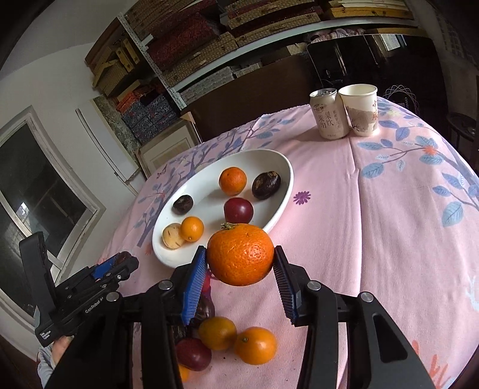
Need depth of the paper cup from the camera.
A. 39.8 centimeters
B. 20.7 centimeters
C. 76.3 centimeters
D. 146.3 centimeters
B
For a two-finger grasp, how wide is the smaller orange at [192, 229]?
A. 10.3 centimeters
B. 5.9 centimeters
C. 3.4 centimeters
C
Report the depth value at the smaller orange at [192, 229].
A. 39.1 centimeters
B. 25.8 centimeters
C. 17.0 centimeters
B
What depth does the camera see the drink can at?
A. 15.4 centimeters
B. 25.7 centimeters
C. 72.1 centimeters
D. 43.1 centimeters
B
